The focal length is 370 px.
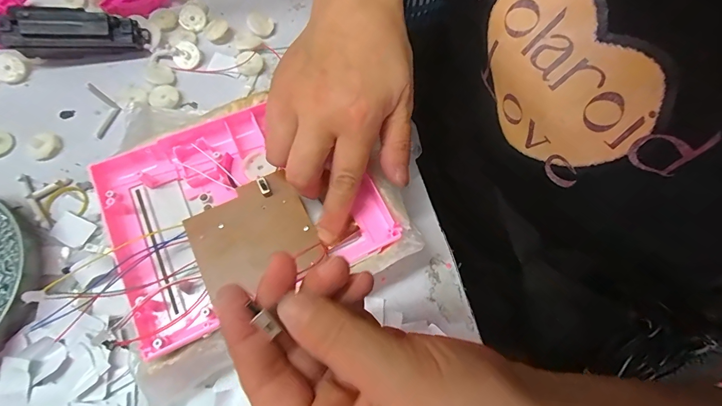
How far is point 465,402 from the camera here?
12.9cm

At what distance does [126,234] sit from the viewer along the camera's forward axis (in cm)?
24.7

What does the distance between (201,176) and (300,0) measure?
21.7cm

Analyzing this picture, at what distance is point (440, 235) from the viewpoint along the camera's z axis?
28.5cm

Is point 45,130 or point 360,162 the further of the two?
point 45,130

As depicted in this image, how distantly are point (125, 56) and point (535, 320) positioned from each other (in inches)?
16.50

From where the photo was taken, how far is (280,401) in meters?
0.14

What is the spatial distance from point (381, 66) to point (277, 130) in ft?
0.24

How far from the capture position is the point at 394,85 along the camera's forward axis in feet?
0.74

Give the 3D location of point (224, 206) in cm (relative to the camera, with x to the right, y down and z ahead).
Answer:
(-8.9, 0.3, 24.9)

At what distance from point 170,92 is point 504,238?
0.31 metres

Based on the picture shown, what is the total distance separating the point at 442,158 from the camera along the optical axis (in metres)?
0.32

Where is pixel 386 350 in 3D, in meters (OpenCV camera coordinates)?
(0.009, 0.053, 0.134)

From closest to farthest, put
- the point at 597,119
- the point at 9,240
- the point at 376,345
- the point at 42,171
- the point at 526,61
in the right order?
1. the point at 376,345
2. the point at 597,119
3. the point at 526,61
4. the point at 9,240
5. the point at 42,171

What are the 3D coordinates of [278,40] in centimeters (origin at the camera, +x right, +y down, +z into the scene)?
(-7.7, -15.2, 35.3)

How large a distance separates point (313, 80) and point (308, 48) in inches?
0.95

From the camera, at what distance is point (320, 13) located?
231 mm

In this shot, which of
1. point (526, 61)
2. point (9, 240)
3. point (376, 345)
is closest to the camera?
point (376, 345)

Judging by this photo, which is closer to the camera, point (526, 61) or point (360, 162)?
point (526, 61)

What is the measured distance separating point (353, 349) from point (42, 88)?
0.36m

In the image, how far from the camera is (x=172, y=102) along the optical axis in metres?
0.32

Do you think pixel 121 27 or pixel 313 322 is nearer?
pixel 313 322

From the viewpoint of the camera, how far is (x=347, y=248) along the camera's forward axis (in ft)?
0.82
